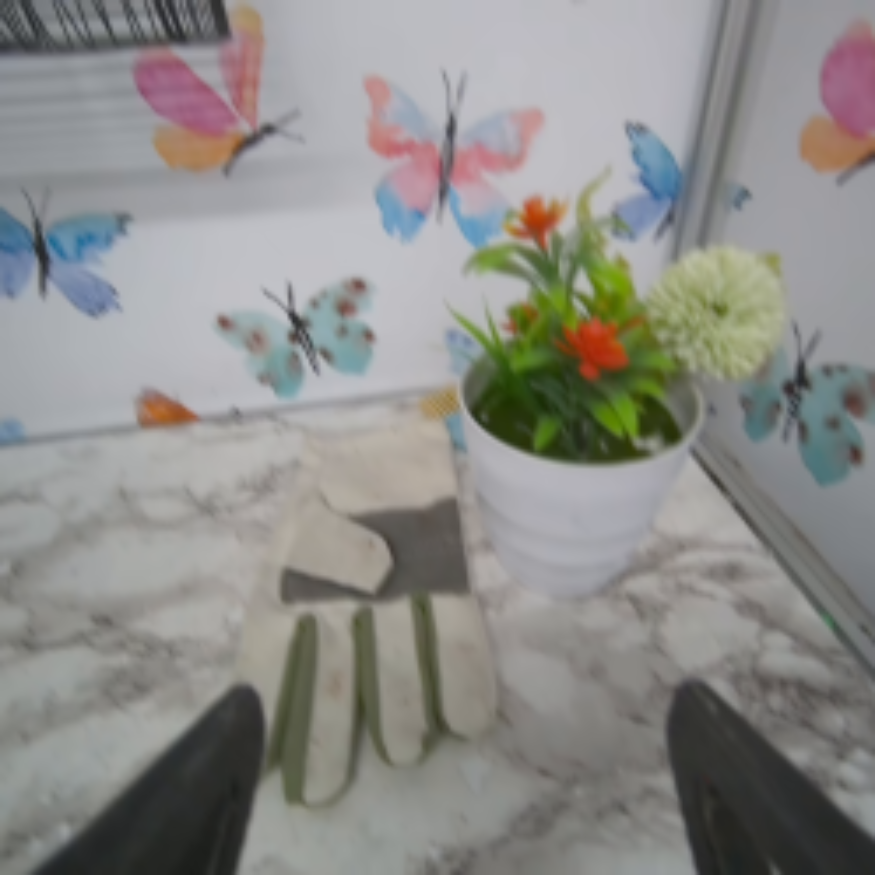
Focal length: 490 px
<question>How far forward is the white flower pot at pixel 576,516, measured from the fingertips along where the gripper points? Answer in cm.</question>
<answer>14.5</answer>
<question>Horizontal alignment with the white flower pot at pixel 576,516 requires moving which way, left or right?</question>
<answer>right</answer>
